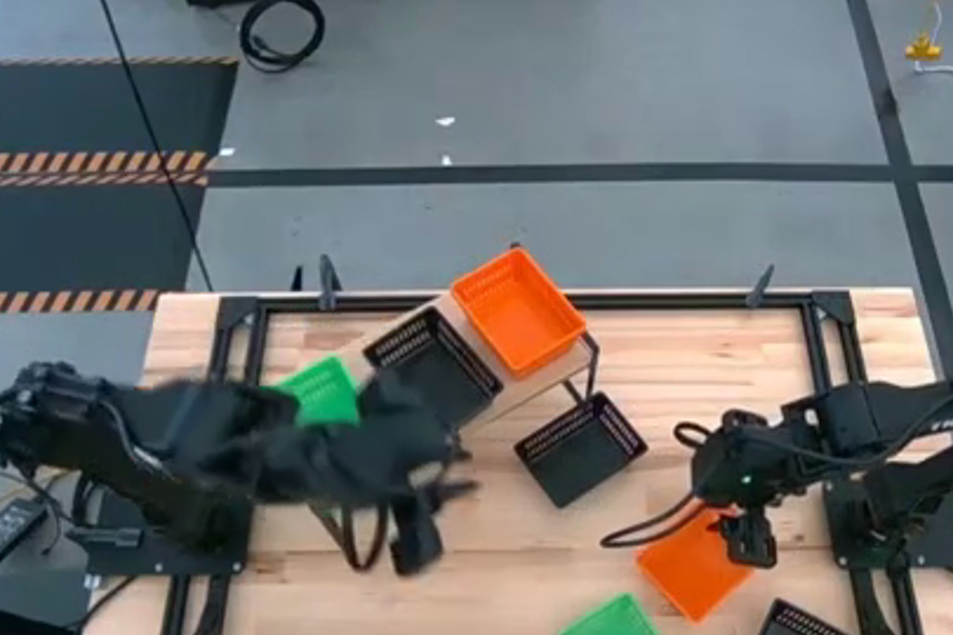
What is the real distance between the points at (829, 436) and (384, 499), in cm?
41.3
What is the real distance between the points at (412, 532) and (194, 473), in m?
0.171
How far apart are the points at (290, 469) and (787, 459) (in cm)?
46.4
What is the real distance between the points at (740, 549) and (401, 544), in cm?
38.1
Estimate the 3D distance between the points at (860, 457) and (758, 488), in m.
0.136
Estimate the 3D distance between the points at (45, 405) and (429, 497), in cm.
31.2
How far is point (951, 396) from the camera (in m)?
0.685
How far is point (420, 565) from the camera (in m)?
0.608
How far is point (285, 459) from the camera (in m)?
0.523
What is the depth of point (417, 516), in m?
0.613
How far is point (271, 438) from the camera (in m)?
0.534
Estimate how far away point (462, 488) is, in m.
0.683
